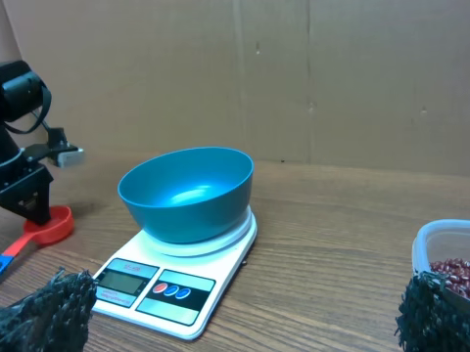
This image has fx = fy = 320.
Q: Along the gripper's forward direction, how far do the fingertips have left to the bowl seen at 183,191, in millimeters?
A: 345
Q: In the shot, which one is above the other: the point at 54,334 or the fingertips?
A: The fingertips
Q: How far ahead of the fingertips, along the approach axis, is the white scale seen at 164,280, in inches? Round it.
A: 8
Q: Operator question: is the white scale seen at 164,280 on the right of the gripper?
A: Nope
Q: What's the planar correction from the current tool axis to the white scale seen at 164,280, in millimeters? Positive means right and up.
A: (-97, -178)
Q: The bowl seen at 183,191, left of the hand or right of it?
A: left
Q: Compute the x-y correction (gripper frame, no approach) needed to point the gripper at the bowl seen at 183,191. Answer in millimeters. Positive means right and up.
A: (-103, -147)
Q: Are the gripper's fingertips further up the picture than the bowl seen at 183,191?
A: Nope
